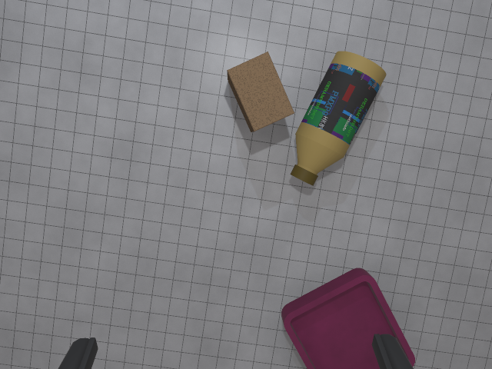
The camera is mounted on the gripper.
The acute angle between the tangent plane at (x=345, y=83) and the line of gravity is 69°.
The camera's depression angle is 83°.
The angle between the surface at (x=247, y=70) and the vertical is 90°.
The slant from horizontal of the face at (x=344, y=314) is 0°.
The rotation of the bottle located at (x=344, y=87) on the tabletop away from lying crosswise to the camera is 64°.
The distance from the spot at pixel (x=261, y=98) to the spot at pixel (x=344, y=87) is 0.09 m.
